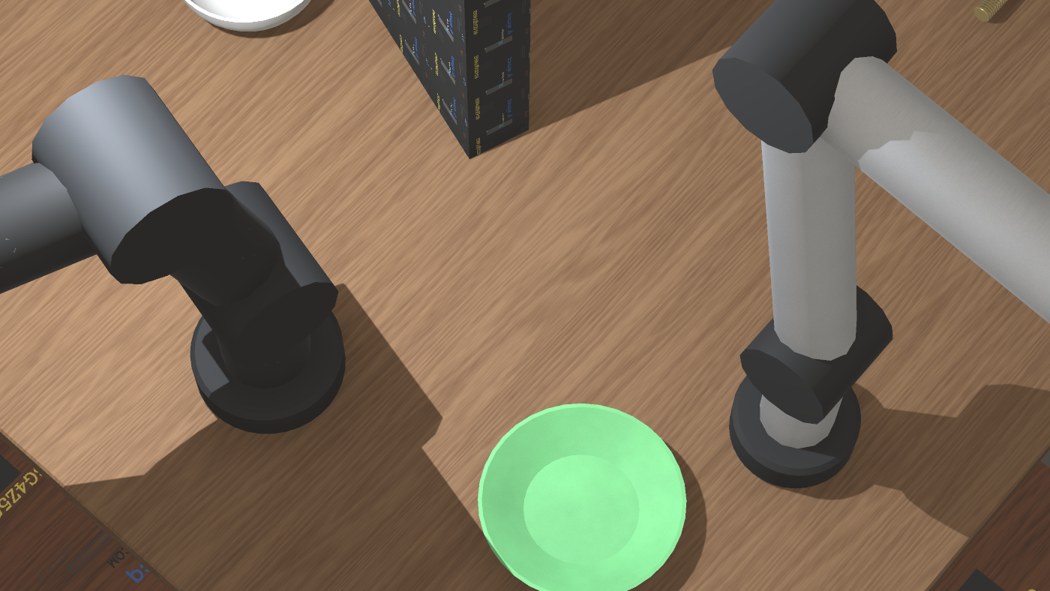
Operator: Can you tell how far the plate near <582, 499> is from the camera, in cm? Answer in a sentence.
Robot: The depth is 176 cm.
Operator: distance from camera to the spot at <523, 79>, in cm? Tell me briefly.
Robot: Approximately 182 cm.
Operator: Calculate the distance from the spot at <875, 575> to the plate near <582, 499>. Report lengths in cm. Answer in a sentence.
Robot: It comes to 22 cm.
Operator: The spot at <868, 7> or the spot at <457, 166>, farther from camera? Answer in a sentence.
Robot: The spot at <457, 166> is further.
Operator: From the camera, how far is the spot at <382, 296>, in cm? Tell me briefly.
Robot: Depth: 183 cm.
